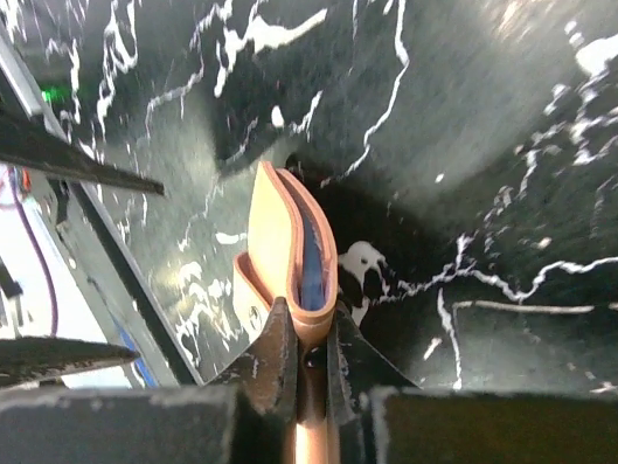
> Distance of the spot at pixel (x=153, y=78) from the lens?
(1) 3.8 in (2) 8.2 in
2
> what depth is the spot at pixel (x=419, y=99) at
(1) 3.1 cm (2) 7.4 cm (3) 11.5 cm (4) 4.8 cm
3
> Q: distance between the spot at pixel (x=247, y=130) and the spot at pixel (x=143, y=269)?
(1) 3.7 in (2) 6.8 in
2
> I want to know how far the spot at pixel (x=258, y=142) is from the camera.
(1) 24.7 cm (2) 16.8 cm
2
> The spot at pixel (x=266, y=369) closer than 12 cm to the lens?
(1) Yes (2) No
1
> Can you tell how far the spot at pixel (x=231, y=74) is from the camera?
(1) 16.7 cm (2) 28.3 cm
1
